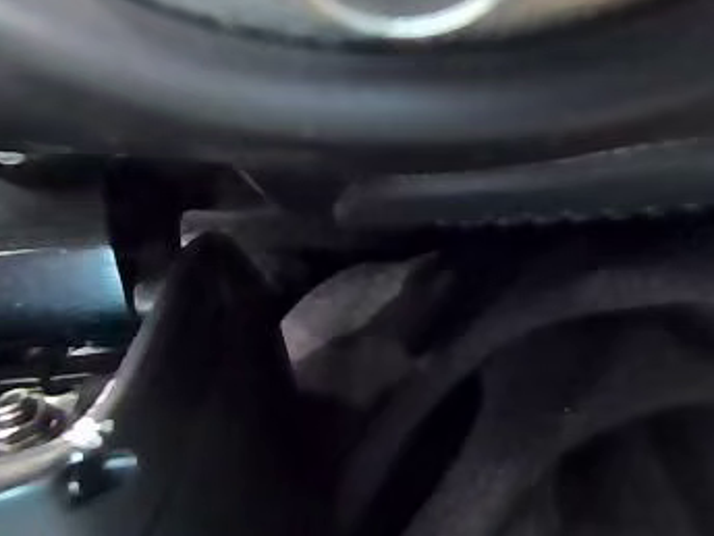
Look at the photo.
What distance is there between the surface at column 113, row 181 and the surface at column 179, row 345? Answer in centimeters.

1.8 cm

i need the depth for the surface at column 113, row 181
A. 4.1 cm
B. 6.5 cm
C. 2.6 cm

B. 6.5 cm

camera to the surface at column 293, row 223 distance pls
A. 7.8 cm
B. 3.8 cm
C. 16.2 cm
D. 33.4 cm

A. 7.8 cm

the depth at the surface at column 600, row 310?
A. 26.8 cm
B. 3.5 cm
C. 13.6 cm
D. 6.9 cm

D. 6.9 cm

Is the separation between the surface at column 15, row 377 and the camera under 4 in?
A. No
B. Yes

B. Yes

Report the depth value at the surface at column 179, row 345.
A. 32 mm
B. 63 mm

B. 63 mm

